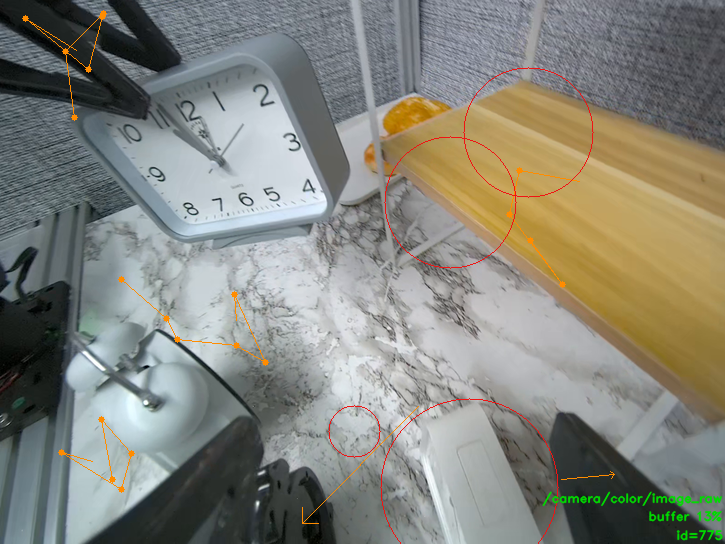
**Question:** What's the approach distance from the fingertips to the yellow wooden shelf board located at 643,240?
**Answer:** Approximately 4.5 inches.

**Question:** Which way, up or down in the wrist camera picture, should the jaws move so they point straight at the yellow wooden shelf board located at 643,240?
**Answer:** Up.

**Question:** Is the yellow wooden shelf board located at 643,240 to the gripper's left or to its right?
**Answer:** Right.

